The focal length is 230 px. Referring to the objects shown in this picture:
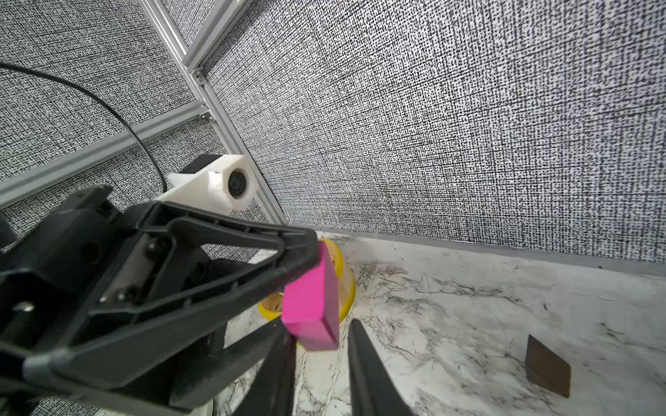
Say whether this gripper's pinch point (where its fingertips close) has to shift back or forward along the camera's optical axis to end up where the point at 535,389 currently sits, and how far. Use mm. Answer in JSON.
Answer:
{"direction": "forward", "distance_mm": 118}

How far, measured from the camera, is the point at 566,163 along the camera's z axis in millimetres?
273

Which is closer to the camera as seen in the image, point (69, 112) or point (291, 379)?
point (291, 379)

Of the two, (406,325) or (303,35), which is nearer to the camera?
(406,325)

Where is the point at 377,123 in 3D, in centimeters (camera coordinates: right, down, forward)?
(9.3, -12.2, 39.5)

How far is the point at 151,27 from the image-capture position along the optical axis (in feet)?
1.844

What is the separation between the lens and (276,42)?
0.424 m

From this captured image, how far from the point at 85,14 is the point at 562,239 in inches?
36.69

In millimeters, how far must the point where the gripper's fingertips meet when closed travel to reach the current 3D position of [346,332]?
283

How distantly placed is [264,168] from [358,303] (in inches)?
18.50

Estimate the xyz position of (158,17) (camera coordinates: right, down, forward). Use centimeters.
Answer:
(-39.0, -40.6, 55.1)

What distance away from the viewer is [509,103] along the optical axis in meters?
0.277

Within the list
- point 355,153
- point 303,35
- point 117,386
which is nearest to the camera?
point 117,386

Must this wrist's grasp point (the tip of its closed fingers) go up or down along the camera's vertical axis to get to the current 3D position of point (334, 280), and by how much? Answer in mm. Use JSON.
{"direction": "up", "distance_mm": 20}

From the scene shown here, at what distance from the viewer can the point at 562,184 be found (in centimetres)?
28.5

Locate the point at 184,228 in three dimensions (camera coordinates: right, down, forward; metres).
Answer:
(-0.062, 0.012, 0.105)

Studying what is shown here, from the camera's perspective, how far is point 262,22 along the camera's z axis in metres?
0.417

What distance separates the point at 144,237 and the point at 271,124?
510mm

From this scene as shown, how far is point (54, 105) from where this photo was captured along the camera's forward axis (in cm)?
45.8

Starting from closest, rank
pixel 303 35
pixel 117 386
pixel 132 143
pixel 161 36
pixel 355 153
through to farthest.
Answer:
pixel 117 386 → pixel 303 35 → pixel 355 153 → pixel 132 143 → pixel 161 36

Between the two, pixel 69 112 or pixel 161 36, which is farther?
pixel 161 36

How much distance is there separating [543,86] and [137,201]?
2.457 feet

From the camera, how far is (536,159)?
0.290m

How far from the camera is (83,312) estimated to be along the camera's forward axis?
72 millimetres

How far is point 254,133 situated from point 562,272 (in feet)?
2.102

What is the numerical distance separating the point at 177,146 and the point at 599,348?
78.7 cm

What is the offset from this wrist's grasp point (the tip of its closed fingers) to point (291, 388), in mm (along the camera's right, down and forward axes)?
(-10, 11, -14)
